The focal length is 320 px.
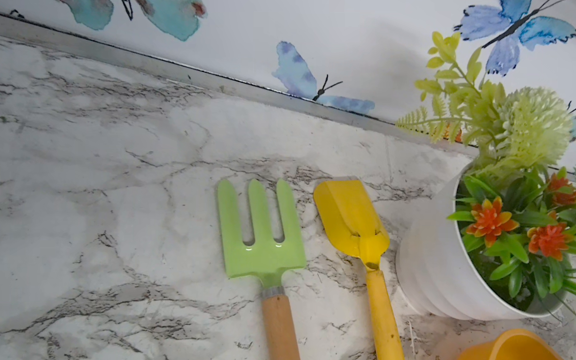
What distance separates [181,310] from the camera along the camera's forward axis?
0.849ft

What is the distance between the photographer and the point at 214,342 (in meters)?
0.253

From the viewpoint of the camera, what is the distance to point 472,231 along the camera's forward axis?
217 millimetres

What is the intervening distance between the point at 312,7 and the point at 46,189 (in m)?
0.265

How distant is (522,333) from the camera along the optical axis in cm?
24.5

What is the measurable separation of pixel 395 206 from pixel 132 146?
0.871 feet

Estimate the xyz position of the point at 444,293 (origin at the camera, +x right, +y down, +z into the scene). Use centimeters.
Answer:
(13.1, 8.9, 24.1)

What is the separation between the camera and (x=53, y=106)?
1.027ft

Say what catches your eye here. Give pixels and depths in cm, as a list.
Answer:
- counter [60,231]: 26.8 cm
- green garden fork [259,231]: 29.7 cm

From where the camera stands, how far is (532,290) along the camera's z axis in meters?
0.209

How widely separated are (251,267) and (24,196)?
0.549 ft

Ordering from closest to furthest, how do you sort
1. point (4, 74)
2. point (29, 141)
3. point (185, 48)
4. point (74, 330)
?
point (74, 330), point (29, 141), point (4, 74), point (185, 48)

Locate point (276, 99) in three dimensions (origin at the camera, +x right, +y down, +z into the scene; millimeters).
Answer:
(-8, -84, 393)

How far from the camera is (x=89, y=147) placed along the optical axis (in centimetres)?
30.4

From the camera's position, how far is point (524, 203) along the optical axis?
0.207 meters

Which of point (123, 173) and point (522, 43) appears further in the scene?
point (522, 43)

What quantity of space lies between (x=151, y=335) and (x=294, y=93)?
0.944 feet

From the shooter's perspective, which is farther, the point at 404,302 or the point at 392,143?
the point at 392,143
